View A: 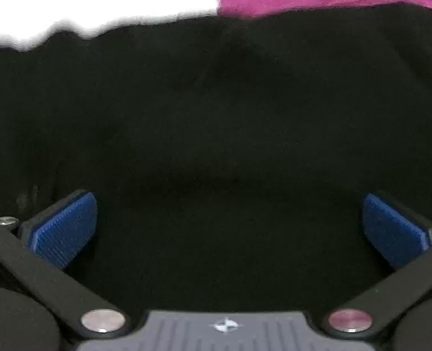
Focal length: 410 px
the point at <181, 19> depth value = 23.5 cm
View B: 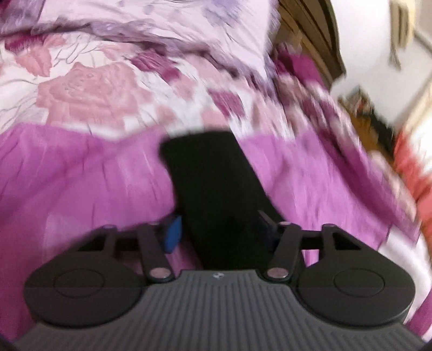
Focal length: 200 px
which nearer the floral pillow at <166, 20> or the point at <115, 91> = the point at <115, 91>
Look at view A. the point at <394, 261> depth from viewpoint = 10.8 cm
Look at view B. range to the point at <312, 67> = 79.1 cm
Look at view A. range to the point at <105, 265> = 14.7 cm
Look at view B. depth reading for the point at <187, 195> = 16.6 cm
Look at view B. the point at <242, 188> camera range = 18.6 cm
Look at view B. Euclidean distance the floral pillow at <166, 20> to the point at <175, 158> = 35.9 cm
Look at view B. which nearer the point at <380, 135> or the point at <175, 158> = the point at <175, 158>
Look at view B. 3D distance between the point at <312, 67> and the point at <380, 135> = 167.7 cm
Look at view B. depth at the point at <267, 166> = 30.7 cm
